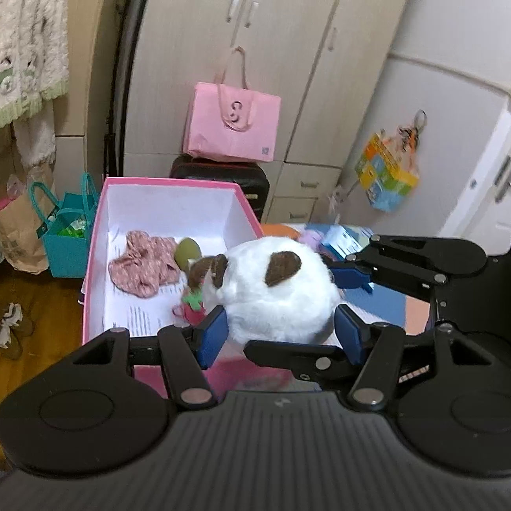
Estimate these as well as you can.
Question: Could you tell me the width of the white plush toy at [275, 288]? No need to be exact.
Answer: about 8 cm

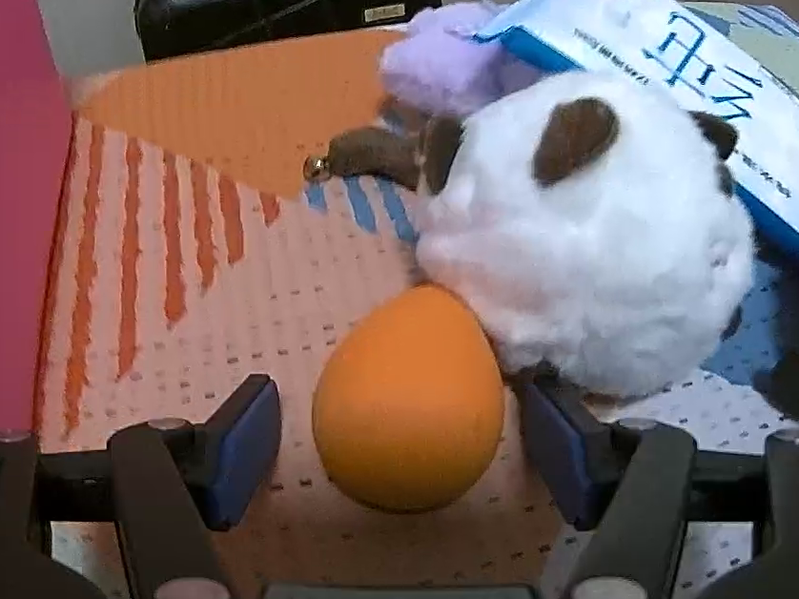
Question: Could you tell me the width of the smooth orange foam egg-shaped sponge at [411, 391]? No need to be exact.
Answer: about 4 cm

